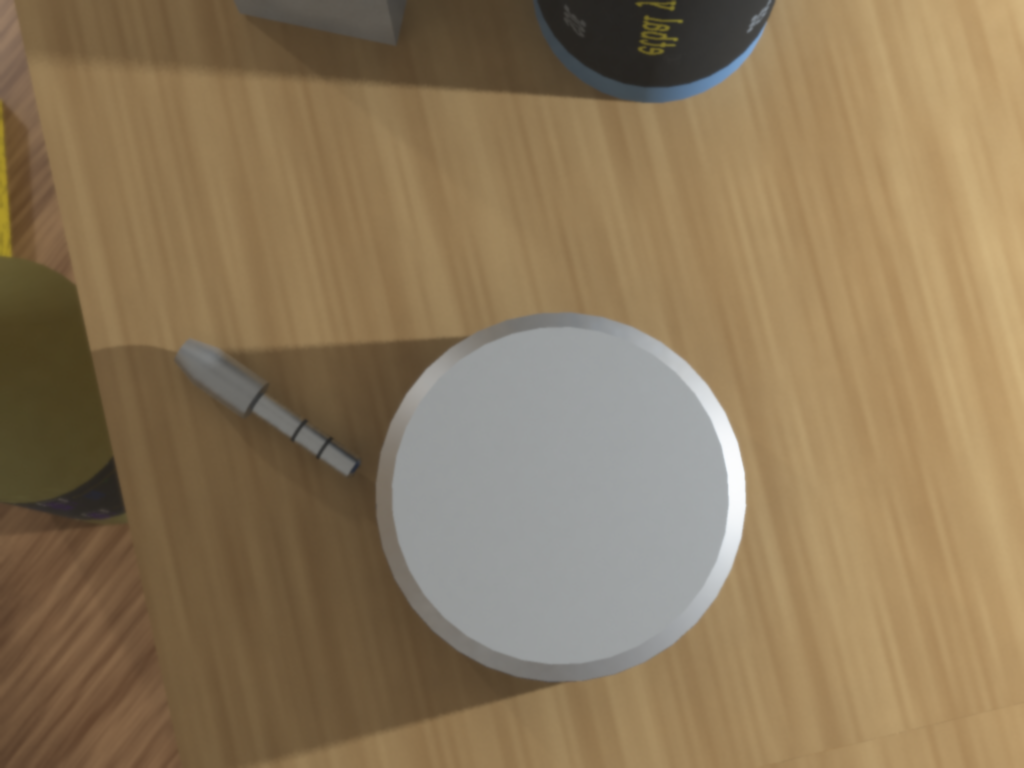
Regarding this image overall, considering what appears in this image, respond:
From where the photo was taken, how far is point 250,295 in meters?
0.51

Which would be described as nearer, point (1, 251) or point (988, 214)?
point (988, 214)

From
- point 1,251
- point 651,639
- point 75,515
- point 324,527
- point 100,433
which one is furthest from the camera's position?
point 1,251

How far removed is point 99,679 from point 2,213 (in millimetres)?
191

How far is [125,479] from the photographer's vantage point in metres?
0.50

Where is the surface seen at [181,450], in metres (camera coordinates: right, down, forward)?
(-0.081, 0.016, 0.501)

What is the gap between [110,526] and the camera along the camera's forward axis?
819mm

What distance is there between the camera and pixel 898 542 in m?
0.50

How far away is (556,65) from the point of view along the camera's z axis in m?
0.51

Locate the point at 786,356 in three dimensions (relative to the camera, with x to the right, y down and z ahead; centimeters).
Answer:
(6.8, -0.7, 50.3)

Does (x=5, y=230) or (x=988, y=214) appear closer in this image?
(x=988, y=214)

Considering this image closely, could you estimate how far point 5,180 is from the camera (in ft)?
2.73

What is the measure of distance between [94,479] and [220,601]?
19.2 centimetres

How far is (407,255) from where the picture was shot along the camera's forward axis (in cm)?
50.7

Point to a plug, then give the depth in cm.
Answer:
(260, 403), 49.4 cm

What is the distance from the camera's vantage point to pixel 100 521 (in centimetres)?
79.5

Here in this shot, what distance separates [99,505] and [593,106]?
0.30 m

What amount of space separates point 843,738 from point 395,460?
5.09 inches
